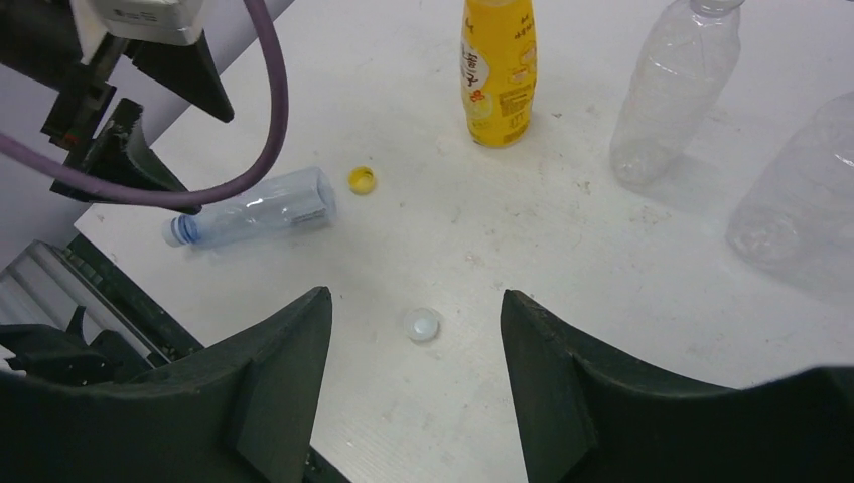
Sorting objects by depth in ascending order, with depth measured from the camera, which comes first, the bottle @ (692, 47) or the small yellow cap @ (363, 181)?

the bottle

If x runs from the photo's left edge rightward, is the small yellow cap @ (363, 181)'s x minus the bottle @ (692, 47)'s x negative?

yes

If the white cap @ (422, 319) were spun around to face directly away from the bottle @ (692, 47), which side of the picture would it be facing, left or right?

left

If the small yellow cap @ (363, 181) and the bottle @ (692, 47) swapped places, would the small yellow cap @ (363, 181) end up closer to the camera than it is now?

yes

